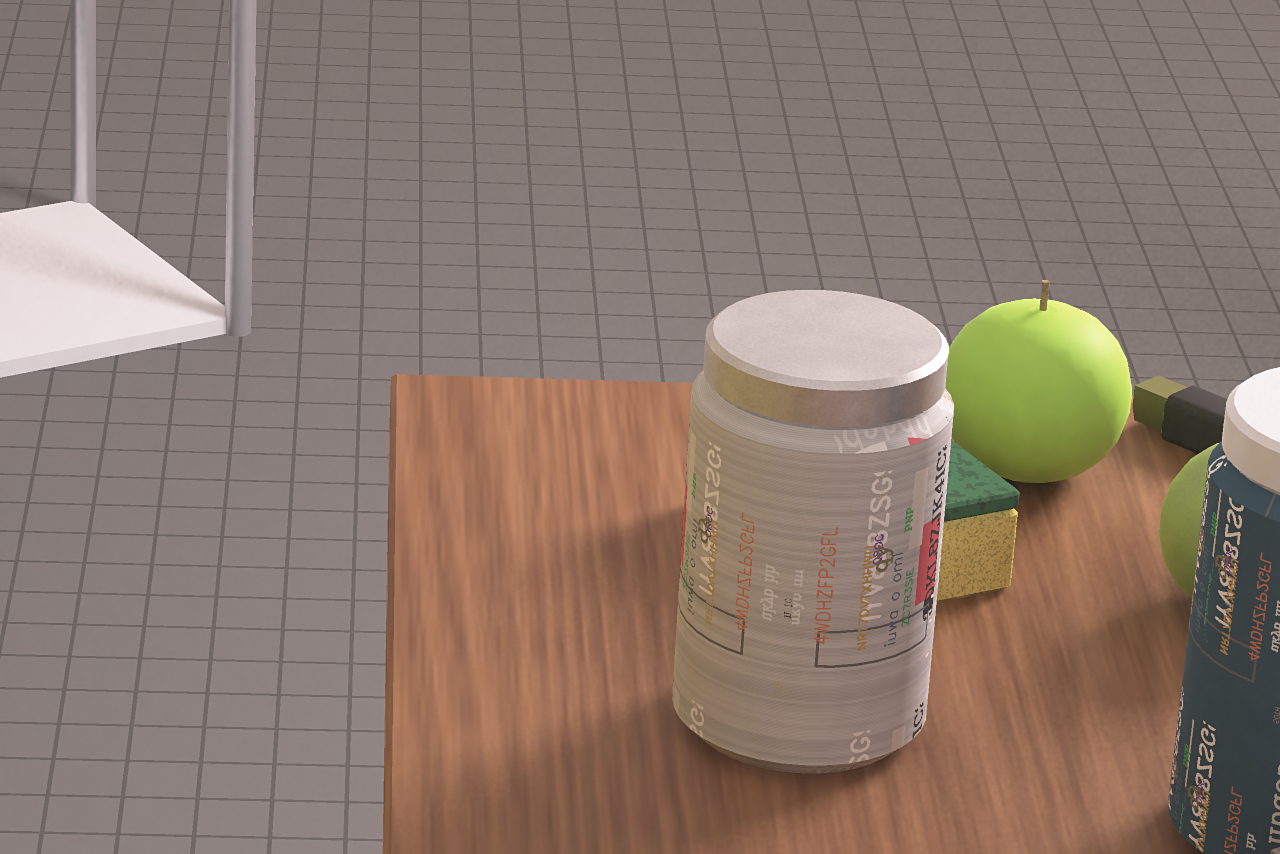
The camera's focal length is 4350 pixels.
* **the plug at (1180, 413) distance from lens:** 1.5m
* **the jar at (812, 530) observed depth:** 1.2m
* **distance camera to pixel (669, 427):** 1.5m
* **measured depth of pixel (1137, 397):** 1.5m
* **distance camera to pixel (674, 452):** 1.5m
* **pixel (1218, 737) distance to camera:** 1.2m
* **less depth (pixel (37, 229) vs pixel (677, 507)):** pixel (677, 507)
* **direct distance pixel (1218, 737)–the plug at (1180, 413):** 0.3m
